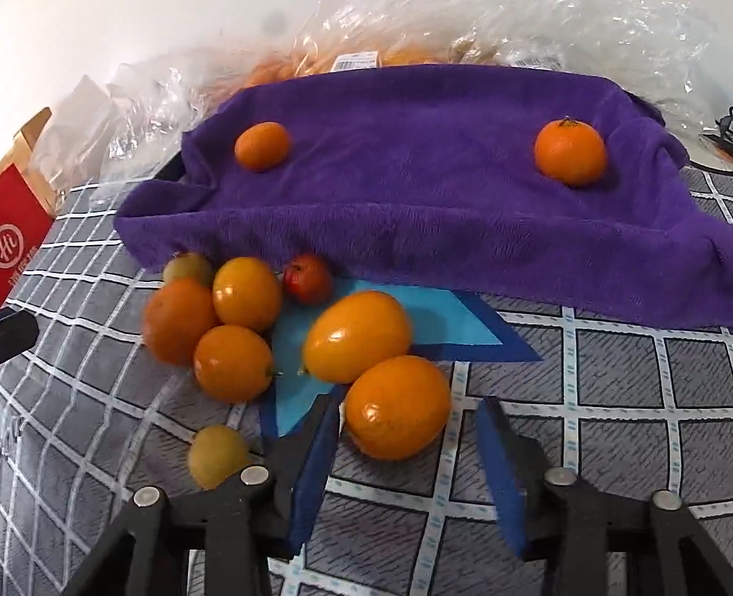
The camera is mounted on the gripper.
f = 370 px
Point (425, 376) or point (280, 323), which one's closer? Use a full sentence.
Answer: Between point (280, 323) and point (425, 376), the one that comes first in depth is point (425, 376).
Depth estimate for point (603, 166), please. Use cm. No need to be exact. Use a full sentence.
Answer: The camera's distance to point (603, 166) comes out to 17 centimetres.
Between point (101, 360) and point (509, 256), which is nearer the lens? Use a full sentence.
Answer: Looking at point (509, 256) and point (101, 360), what sits nearer the lens is point (509, 256).
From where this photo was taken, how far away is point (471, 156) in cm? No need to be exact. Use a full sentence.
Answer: The scene depth at point (471, 156) is 22 centimetres.
